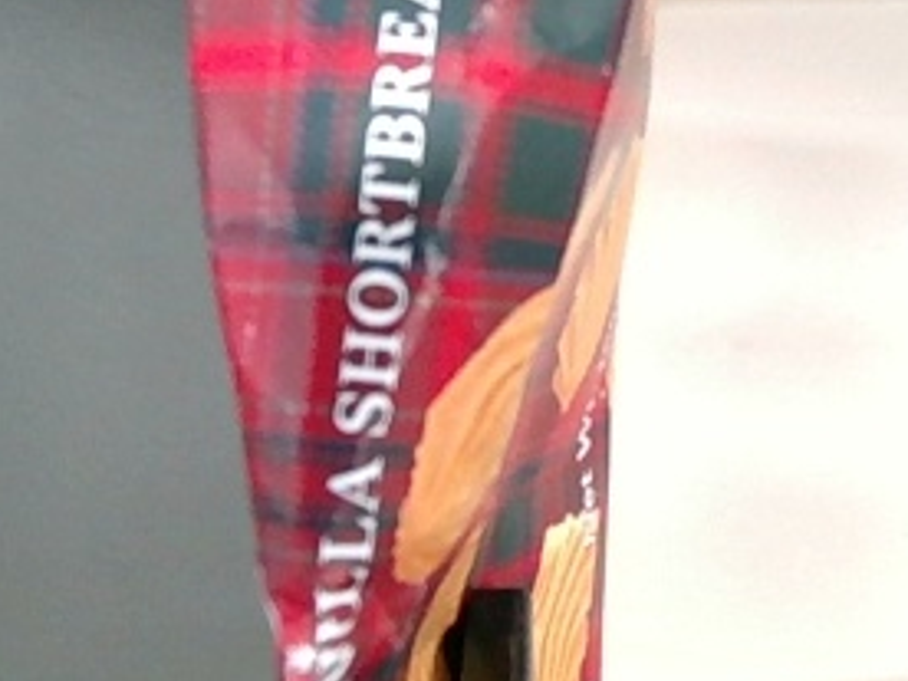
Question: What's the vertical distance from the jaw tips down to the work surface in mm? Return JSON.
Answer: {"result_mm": 278}

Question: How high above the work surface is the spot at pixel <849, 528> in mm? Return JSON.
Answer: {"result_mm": 0}

